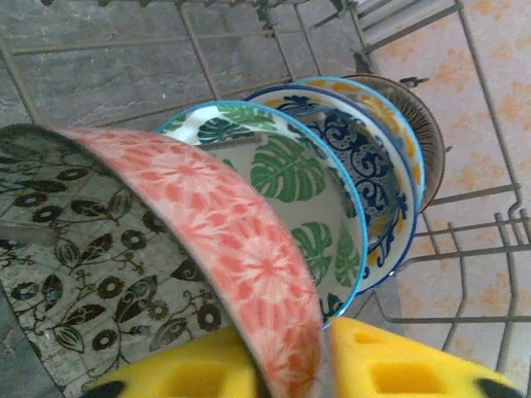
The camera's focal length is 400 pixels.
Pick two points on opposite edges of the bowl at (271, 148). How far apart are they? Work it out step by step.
True size ≈ 10.0 cm
Edges: (210, 102), (362, 274)
Size in pixels = √((362 - 210)² + (274 - 102)²) = 230 px
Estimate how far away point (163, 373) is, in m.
0.067
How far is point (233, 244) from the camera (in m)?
0.075
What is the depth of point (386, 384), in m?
0.070
